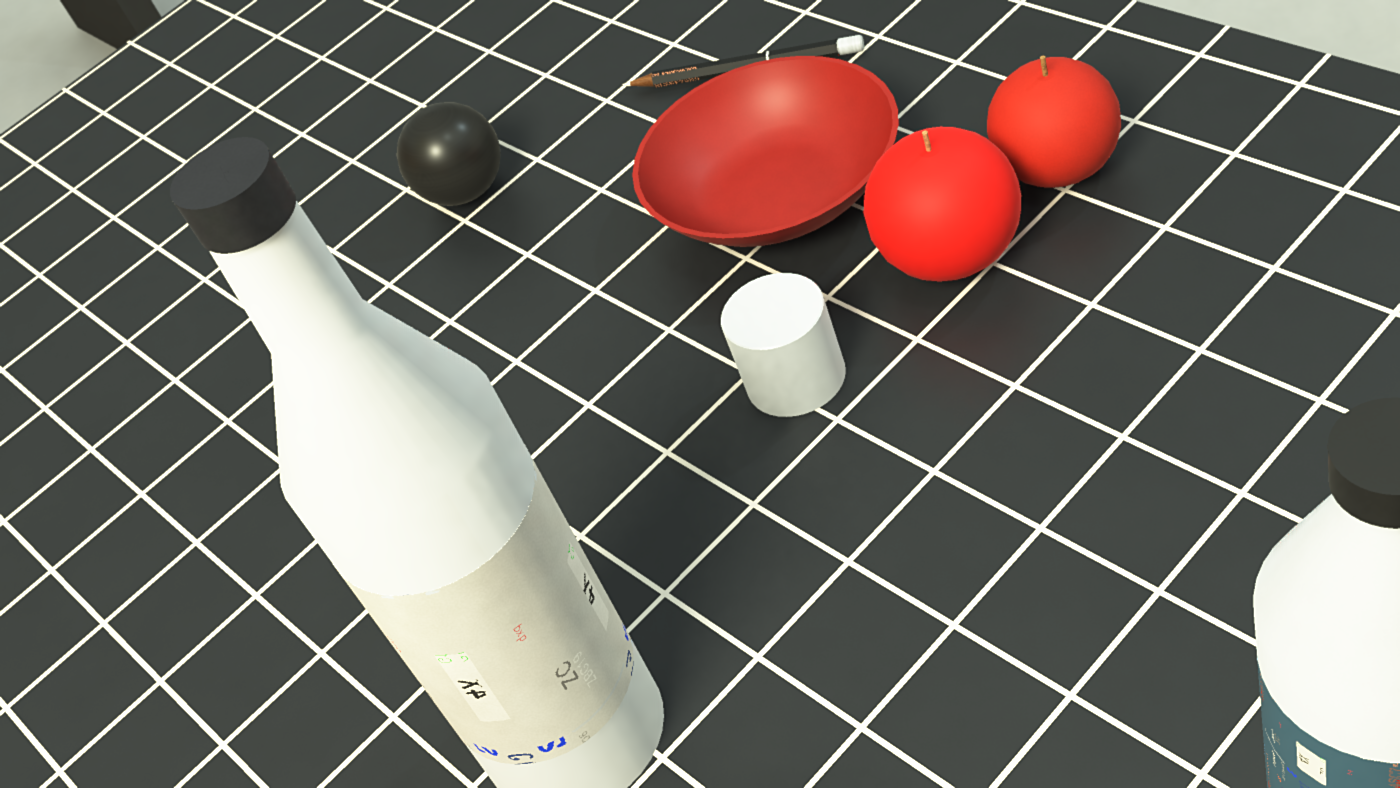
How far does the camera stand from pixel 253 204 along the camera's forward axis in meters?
0.461

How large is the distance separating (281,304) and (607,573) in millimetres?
278

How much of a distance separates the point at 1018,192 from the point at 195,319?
1.523 ft

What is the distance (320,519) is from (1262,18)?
200.6 centimetres

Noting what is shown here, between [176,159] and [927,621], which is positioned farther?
[176,159]

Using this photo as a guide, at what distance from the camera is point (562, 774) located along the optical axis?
63.1 cm

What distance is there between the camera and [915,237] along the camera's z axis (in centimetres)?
75.0

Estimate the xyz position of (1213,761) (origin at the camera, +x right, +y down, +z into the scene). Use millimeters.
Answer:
(182, 130, 592)

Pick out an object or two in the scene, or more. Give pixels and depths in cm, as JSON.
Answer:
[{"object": "ball", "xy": [448, 153], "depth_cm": 89.6}, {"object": "bowl", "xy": [766, 150], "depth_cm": 88.7}]

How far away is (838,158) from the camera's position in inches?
34.11

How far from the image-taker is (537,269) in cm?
88.1

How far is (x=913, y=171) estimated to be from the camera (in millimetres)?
749

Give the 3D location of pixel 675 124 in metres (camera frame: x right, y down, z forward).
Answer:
(-0.013, -0.143, 0.885)

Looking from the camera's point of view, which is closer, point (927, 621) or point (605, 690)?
point (605, 690)

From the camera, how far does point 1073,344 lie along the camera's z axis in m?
0.741

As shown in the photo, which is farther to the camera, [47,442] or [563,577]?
[47,442]

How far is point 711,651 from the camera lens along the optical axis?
0.685 metres

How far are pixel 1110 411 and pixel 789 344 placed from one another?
13.9cm
